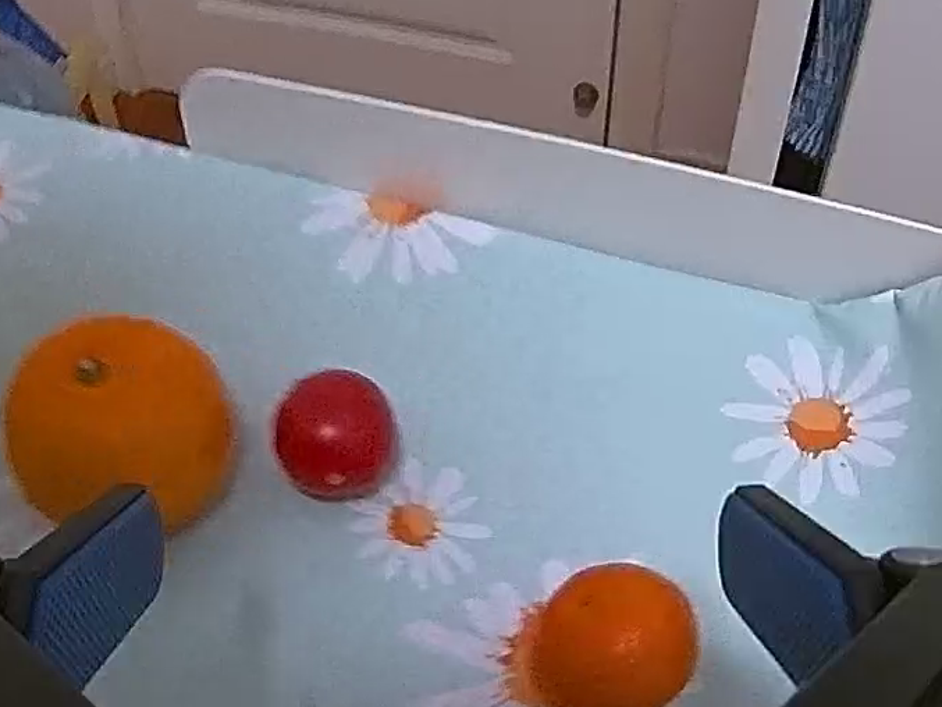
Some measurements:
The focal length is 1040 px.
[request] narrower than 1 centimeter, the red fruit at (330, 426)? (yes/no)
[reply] No
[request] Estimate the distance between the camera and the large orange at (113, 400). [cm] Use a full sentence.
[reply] By my estimate, the large orange at (113, 400) is 23.3 centimeters from the camera.
